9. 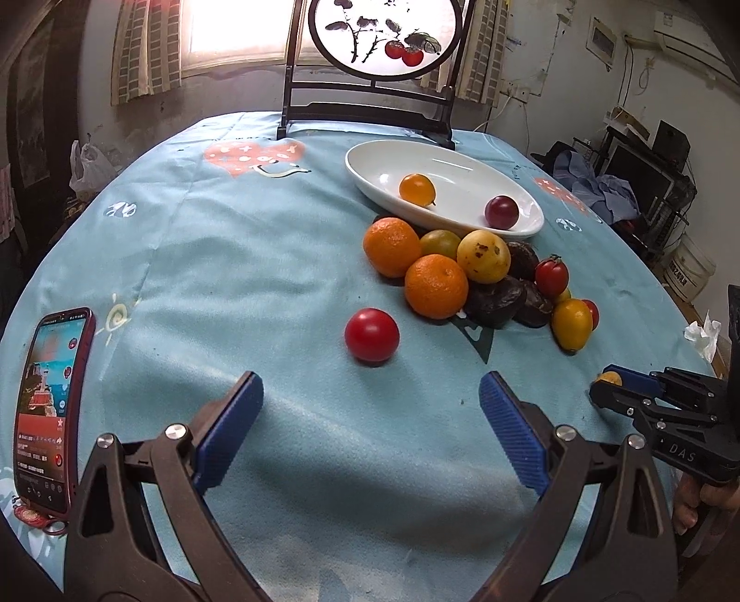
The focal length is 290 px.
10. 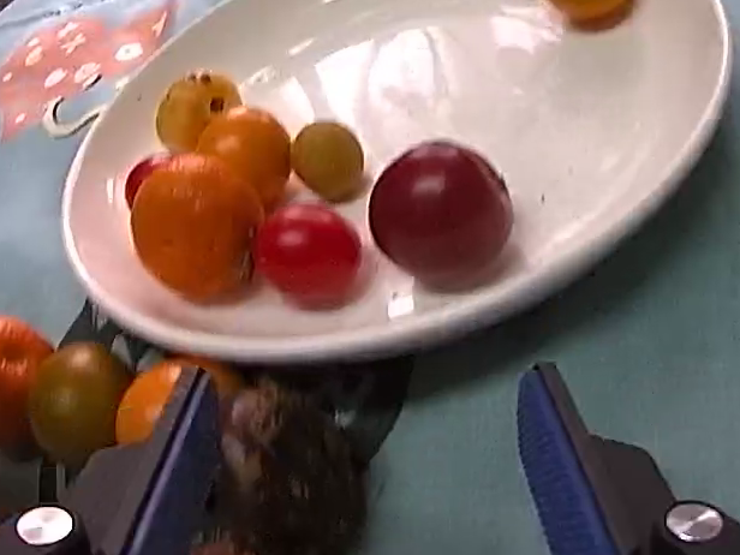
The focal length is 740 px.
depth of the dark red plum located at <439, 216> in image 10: 19.4 centimetres
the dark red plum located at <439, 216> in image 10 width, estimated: 4.1 centimetres
